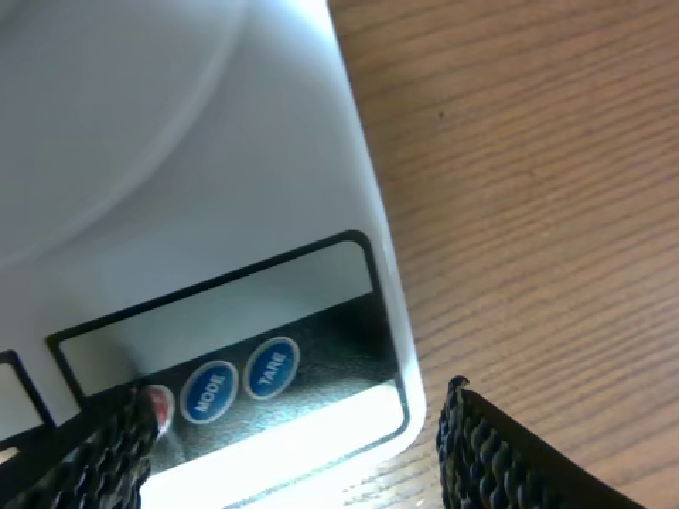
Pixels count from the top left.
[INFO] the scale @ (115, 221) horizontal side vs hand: left
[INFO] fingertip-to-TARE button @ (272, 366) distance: 0.012 metres
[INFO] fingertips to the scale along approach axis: 0.009 metres
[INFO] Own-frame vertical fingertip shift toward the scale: up
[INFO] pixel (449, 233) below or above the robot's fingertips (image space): above
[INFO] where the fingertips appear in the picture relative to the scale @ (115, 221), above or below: below
